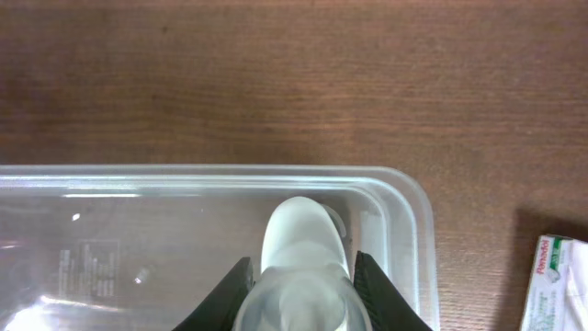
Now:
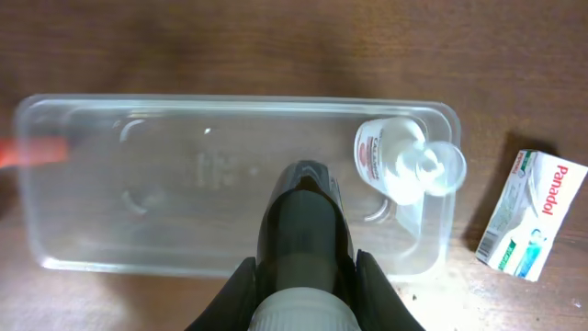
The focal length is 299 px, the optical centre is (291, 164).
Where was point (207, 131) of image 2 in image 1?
[75, 217]
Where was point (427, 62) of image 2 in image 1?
[386, 113]
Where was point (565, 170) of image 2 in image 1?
out of view
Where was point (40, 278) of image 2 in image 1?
out of view
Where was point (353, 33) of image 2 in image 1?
[281, 80]
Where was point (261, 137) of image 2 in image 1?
[153, 225]
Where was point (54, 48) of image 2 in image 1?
out of view
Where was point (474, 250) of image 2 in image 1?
out of view
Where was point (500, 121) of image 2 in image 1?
[502, 194]
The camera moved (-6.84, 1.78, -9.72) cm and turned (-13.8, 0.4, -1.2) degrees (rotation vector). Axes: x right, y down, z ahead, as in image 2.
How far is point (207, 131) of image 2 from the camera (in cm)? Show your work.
Match in image 1: (75, 217)
Lens distortion: small
Without the rotation = (75, 217) rotated by (13.8, -0.4, 1.2) degrees = (74, 140)
Disparity in x = 74 - 207 = -133 px
Pixels from centre = 74 - 291 = -217 px
Depth = (focal length * move right - pixels from centre * move ahead) / disparity = (299 * (-6.84) - (-217) * (-9.72)) / (-133) = (-2045.16 - 2109.24) / (-133) = -4154.4 / (-133) = 31.2 cm
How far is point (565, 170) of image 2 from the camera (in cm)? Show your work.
Match in image 1: out of view, so can't triangulate
Depth: about 27.6 cm
